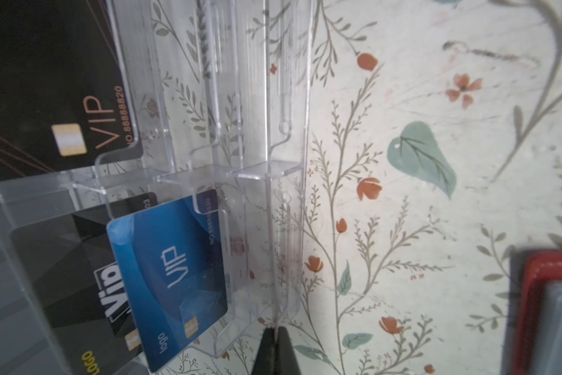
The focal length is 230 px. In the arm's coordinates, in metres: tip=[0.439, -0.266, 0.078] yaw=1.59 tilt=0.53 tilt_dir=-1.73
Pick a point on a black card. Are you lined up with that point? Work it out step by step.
Black card: pixel (77, 287)
Going straight down, the gripper lands at: (322, 261)
Gap right in the picture ≈ -0.077 m
Gap up in the picture ≈ 0.016 m (as if seen from straight overhead; perspective puts the point's pixel below the landing spot)
Picture right, in the arm's axes = (cos(yaw), sin(yaw)) = (cos(1.59), sin(1.59)) = (-0.019, 1.000)
Picture up, in the arm's axes = (-sin(yaw), cos(yaw)) = (-1.000, -0.019)
Move = gap right × picture right + gap up × picture up = -0.077 × (-0.019, 1.000) + 0.016 × (-1.000, -0.019) = (-0.015, -0.077) m
Goal = tip + move = (0.439, -0.266) + (-0.015, -0.077) = (0.424, -0.343) m
Length of the move = √((-0.015)² + (-0.077)²) = 0.078 m
Lined up (within 0.02 m)? 0.078 ≥ 0.02, so no
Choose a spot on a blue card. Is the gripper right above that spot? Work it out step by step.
Blue card: pixel (172, 273)
Going straight down, the gripper lands at: (322, 261)
Gap right in the picture ≈ -0.057 m
Gap up in the picture ≈ 0.010 m (as if seen from straight overhead; perspective puts the point's pixel below the landing spot)
Picture right, in the arm's axes = (cos(yaw), sin(yaw)) = (cos(1.59), sin(1.59)) = (-0.019, 1.000)
Picture up, in the arm's axes = (-sin(yaw), cos(yaw)) = (-1.000, -0.019)
Move = gap right × picture right + gap up × picture up = -0.057 × (-0.019, 1.000) + 0.010 × (-1.000, -0.019) = (-0.009, -0.057) m
Goal = tip + move = (0.439, -0.266) + (-0.009, -0.057) = (0.430, -0.323) m
Length of the move = √((-0.009)² + (-0.057)²) = 0.058 m
Lined up (within 0.02 m)? 0.058 ≥ 0.02, so no
